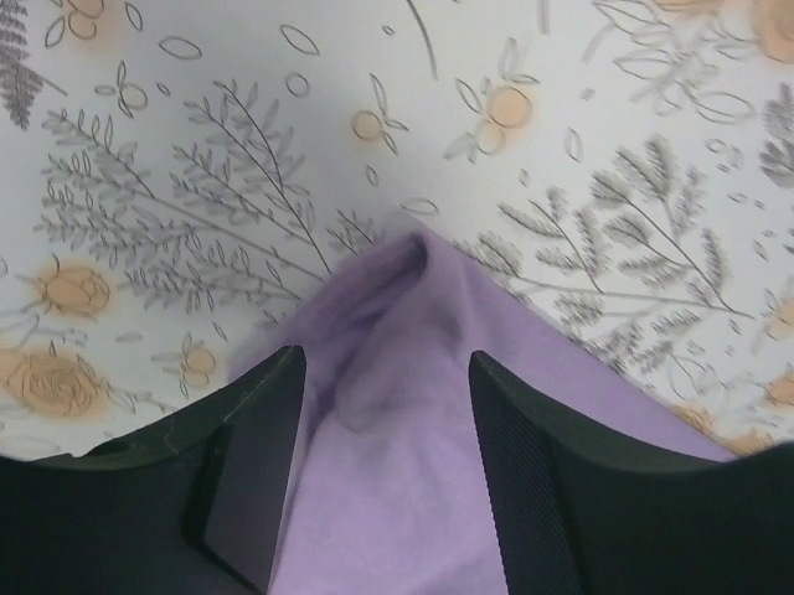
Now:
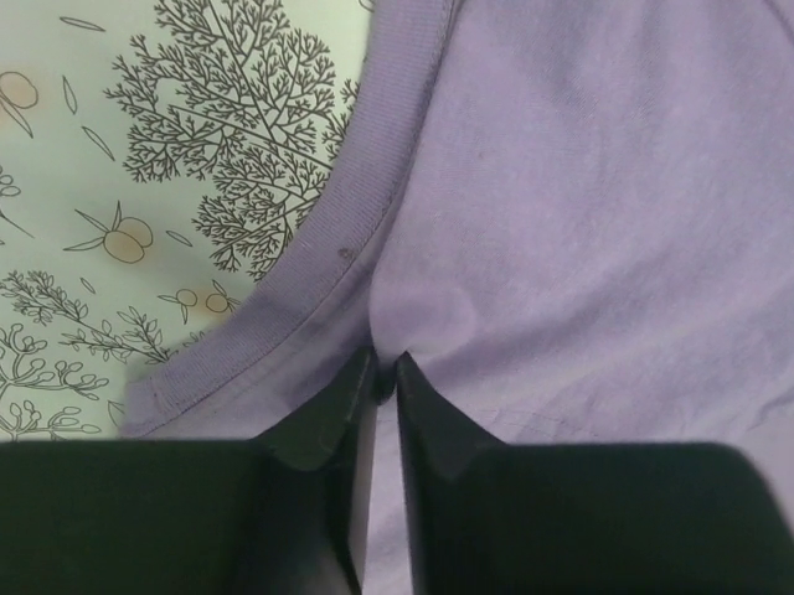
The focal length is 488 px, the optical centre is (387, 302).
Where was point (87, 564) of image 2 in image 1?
on the gripper
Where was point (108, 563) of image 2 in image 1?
on the gripper
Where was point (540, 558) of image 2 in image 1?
on the gripper
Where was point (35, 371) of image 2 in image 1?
out of view
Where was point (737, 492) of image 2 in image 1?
on the gripper
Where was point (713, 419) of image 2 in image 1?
out of view
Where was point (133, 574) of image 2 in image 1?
on the gripper
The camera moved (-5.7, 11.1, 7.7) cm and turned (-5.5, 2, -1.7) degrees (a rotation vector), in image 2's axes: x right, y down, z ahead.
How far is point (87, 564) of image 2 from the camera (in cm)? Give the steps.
In image 1: it moves with the camera, so can't triangulate
Depth by eye: about 2.9 cm
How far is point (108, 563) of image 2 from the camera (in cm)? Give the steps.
In image 1: it moves with the camera, so can't triangulate
Depth by eye: about 2.9 cm
